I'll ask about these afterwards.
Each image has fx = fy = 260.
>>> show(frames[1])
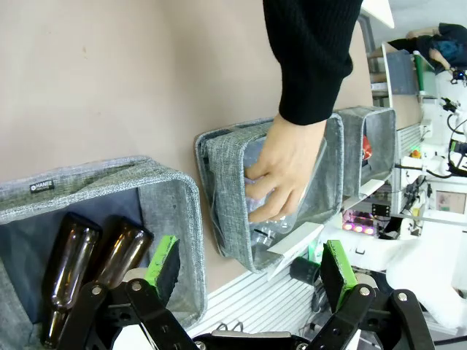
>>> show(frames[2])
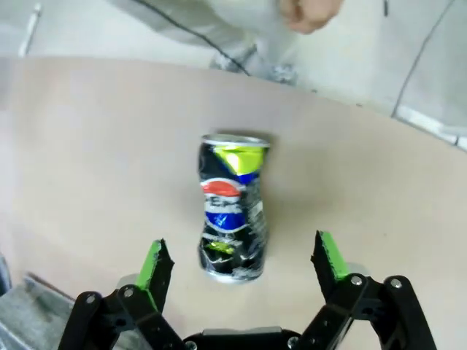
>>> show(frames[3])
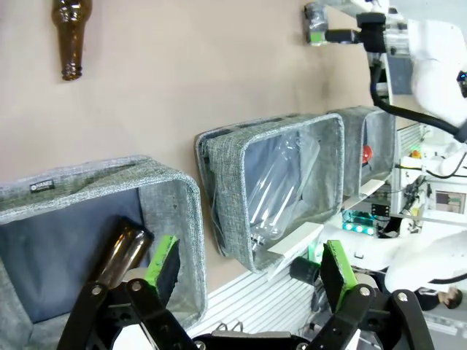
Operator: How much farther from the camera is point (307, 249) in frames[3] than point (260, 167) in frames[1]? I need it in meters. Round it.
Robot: 0.55 m
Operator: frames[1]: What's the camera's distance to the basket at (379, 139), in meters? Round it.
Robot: 0.79 m
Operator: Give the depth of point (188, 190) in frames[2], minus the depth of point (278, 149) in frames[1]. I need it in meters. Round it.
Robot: -0.08 m
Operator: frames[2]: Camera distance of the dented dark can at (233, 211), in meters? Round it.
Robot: 0.18 m
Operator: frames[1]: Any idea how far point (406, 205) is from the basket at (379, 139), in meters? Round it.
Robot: 1.49 m
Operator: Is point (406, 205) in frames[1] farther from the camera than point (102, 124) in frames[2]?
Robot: yes
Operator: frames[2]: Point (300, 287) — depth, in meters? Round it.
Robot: 0.23 m
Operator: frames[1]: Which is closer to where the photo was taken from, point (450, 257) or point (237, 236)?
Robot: point (237, 236)
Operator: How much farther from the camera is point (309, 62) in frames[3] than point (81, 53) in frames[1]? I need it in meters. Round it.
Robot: 0.29 m
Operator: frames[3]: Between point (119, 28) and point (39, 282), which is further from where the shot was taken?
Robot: point (119, 28)
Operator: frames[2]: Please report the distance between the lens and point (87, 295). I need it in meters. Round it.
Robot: 0.09 m
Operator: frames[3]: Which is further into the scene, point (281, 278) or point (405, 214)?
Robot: point (405, 214)
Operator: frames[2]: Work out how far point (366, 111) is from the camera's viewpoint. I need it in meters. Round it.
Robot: 0.19 m
